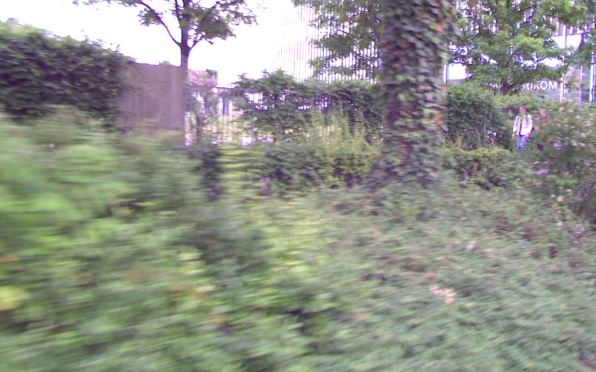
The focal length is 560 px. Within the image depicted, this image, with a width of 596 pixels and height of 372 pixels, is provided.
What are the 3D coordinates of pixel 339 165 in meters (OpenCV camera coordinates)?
(0.65, -0.31, 8.68)

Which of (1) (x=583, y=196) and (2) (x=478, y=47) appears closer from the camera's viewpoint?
(1) (x=583, y=196)

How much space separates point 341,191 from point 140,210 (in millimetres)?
2852

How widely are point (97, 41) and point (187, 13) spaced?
395 centimetres

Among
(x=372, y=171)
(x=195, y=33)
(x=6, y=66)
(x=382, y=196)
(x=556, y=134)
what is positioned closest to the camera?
(x=382, y=196)

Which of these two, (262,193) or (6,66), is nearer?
(262,193)

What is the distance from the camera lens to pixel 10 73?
899cm

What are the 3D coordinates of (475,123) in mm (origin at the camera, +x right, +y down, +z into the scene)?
(5546, -1873, 17127)

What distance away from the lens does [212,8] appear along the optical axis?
48.6ft

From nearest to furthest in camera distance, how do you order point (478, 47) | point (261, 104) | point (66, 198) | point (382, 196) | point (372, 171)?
point (382, 196)
point (372, 171)
point (66, 198)
point (261, 104)
point (478, 47)

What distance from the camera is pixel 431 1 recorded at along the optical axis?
4.67 metres

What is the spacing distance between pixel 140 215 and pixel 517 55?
18.3 metres

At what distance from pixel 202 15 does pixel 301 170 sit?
7136mm

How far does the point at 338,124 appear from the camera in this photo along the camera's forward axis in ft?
29.1

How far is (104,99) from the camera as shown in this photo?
387 inches

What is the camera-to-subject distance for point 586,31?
24.3 ft

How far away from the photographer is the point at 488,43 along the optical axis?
20671 mm

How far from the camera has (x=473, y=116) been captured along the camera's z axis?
53.3ft

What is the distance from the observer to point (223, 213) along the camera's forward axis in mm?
7184

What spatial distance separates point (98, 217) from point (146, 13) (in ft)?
28.3

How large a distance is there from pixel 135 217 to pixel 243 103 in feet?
18.4

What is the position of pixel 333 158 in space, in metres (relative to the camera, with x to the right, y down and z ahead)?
(0.55, -0.41, 8.59)

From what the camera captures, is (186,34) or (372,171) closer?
(372,171)
